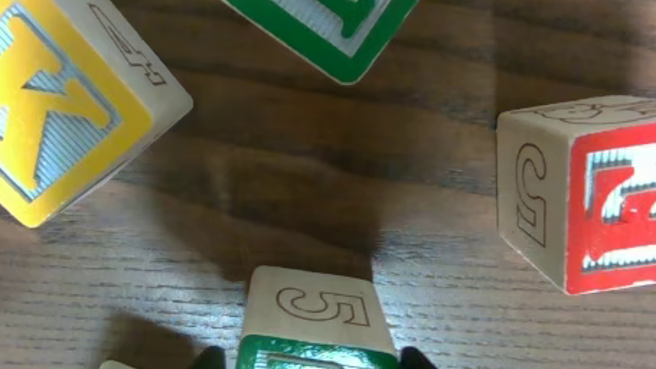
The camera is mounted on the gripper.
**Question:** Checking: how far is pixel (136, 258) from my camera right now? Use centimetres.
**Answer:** 11.1cm.

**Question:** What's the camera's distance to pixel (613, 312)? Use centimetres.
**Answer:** 12.2cm.

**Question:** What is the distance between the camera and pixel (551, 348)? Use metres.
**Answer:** 0.124m.

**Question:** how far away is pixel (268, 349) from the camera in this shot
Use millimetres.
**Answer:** 83mm.

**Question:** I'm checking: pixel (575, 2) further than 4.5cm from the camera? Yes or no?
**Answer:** Yes.

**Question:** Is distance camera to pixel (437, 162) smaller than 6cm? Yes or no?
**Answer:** No.

